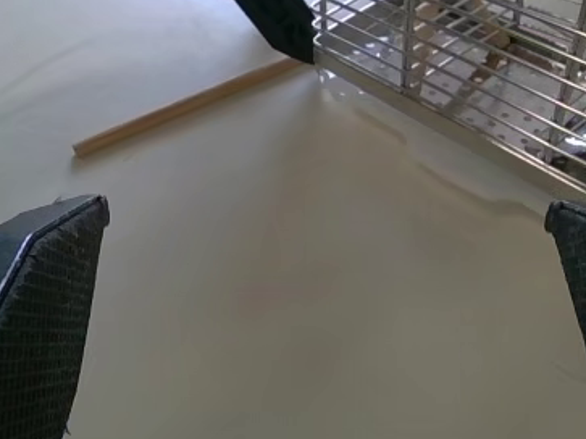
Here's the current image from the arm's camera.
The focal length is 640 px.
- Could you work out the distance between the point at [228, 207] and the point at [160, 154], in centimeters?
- 5.7 centimeters
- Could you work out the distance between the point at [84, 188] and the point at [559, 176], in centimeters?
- 22.0 centimeters
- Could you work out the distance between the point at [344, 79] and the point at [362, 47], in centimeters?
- 2.3 centimeters
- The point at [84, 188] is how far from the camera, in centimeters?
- 31.4 centimeters
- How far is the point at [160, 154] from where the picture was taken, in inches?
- 12.9 inches
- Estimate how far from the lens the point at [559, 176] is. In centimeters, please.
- 27.9 centimeters
